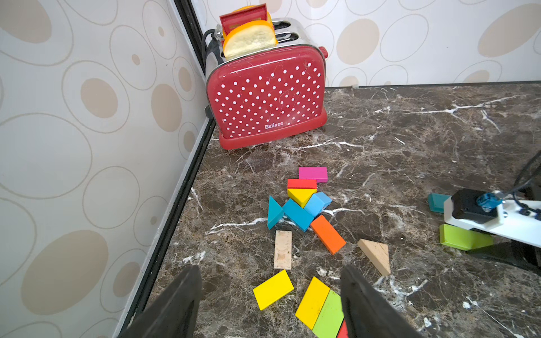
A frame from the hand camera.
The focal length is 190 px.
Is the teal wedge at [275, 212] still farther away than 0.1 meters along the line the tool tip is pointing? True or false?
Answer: True.
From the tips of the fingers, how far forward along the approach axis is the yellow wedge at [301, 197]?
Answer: Something like 0.239 meters.
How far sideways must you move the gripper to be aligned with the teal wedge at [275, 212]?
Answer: 0.013 meters right, approximately.
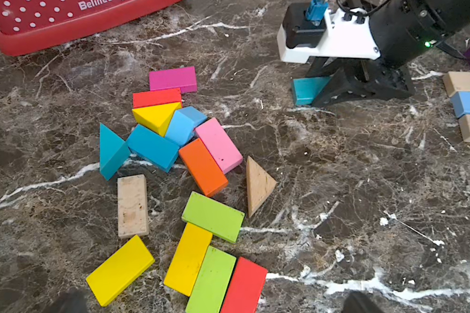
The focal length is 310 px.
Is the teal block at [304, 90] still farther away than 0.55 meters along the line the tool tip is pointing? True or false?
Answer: False.
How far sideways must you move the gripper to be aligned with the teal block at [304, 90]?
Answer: 0.119 meters right, approximately.
